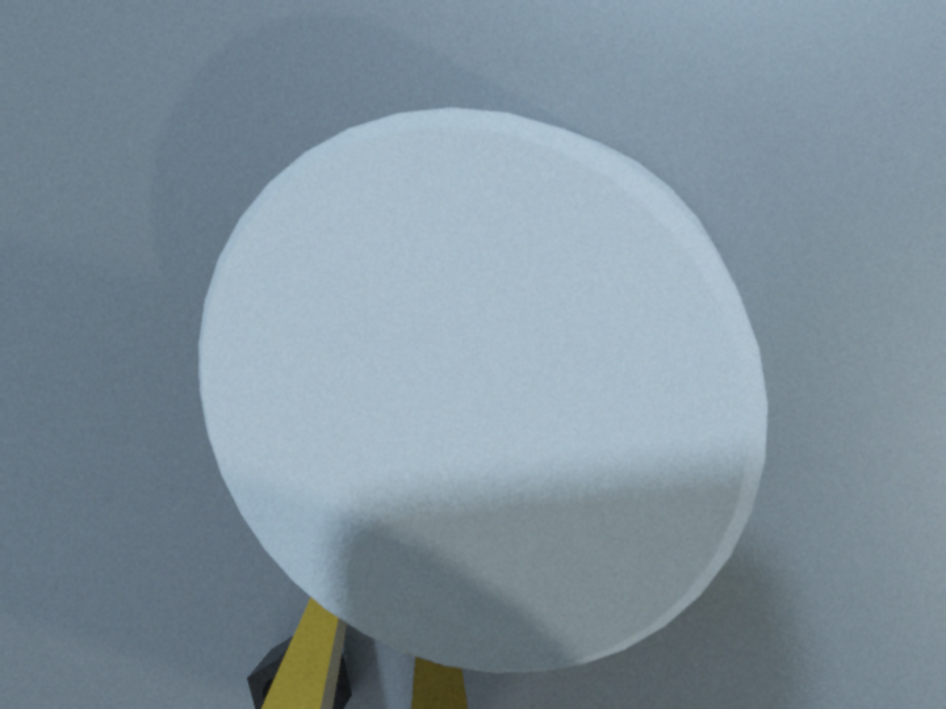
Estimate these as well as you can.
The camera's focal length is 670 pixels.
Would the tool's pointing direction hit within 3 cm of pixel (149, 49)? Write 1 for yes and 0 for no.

0

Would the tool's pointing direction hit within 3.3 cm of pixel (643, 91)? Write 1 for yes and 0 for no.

0

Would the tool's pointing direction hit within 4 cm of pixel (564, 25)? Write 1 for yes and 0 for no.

0

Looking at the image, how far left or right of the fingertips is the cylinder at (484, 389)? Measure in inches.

Right: 0.5 in.

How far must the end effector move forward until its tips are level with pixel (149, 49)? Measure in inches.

Roughly 1.3 in.

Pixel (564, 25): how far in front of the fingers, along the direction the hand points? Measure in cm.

Roughly 1.9 cm.

